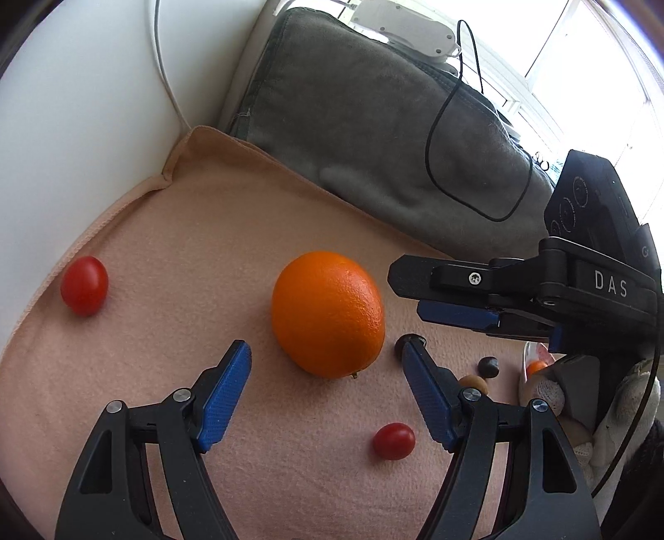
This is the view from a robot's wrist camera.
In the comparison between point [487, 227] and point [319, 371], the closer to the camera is point [319, 371].
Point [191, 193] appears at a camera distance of 194 millimeters.
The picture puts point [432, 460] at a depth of 132 millimeters.
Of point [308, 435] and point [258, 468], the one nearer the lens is point [258, 468].
